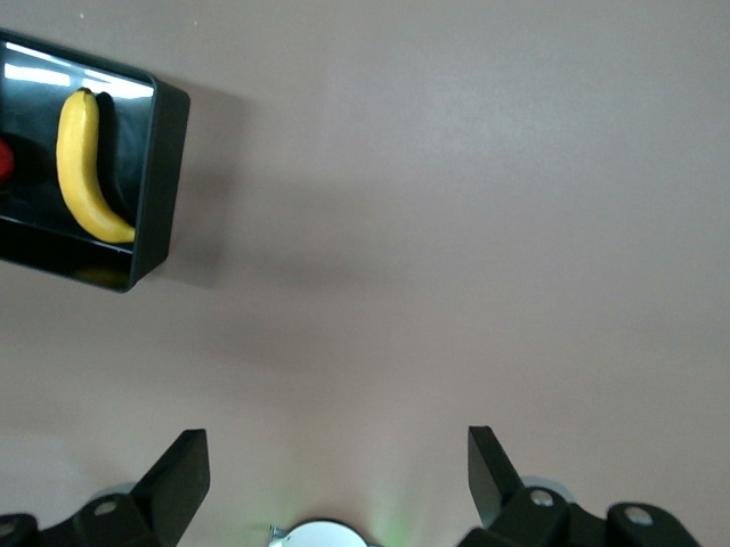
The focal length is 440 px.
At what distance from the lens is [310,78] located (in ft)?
1.70

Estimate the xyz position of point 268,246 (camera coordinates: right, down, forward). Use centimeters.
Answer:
(-13.0, -3.8, 57.9)

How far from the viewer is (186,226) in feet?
1.89

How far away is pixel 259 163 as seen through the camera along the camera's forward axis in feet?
1.80

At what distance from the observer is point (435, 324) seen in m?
0.60

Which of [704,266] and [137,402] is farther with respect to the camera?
[137,402]

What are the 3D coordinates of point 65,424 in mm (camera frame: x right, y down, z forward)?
(-469, 232, 678)

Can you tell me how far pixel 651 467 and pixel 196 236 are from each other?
28.62 inches

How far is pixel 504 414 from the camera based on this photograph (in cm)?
63.0

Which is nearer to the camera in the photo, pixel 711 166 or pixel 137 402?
pixel 711 166

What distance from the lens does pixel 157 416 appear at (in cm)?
66.5

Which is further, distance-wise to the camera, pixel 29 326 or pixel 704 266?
pixel 29 326

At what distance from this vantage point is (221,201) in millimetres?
565

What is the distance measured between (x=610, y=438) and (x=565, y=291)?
24.1cm

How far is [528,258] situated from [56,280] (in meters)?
0.64

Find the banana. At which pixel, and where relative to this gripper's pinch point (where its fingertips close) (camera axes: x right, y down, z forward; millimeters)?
(80, 165), offset (-332, -191, 358)

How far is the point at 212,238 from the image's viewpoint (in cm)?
58.0

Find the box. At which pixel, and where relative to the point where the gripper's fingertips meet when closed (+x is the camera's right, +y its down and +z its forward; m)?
(160, 171), offset (-0.223, -0.177, 0.332)

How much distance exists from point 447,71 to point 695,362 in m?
0.51
